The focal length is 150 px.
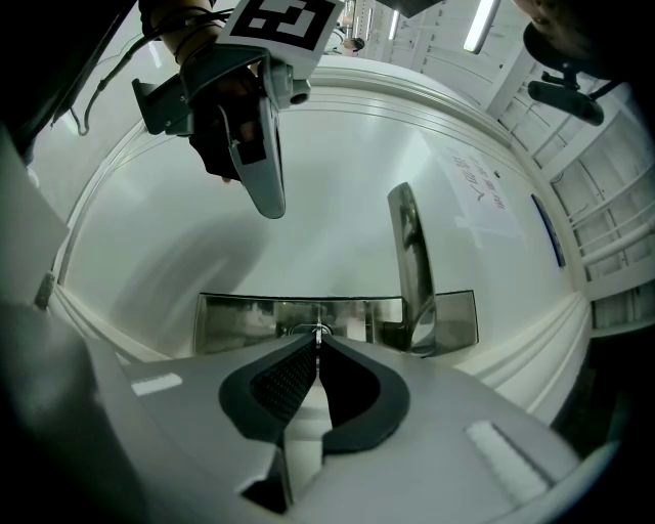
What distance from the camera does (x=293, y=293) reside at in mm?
153

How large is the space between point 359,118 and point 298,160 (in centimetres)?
21.2

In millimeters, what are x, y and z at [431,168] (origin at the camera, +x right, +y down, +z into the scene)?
(194, -167, 229)

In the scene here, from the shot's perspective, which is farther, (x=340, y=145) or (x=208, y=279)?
(x=340, y=145)

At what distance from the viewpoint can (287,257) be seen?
0.165 metres

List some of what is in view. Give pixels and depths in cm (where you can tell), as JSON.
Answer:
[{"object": "handle", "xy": [409, 256], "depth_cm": 10.7}, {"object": "thin metal key", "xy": [319, 332]}, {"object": "lock plate", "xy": [236, 317], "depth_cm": 13.9}]

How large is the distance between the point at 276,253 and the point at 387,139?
300 millimetres

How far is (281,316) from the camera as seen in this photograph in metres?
0.142

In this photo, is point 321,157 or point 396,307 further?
point 321,157

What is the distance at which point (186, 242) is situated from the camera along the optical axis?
16.3cm

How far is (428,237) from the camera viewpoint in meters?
0.182

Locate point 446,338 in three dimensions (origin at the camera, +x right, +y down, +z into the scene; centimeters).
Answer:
(13.6, 9.1, 13.7)

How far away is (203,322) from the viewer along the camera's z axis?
0.134 meters

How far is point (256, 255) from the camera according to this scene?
0.163 metres

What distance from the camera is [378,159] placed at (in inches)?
8.85

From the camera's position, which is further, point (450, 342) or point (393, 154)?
point (393, 154)

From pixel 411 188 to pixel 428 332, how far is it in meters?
0.207

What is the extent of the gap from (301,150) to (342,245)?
0.180 m
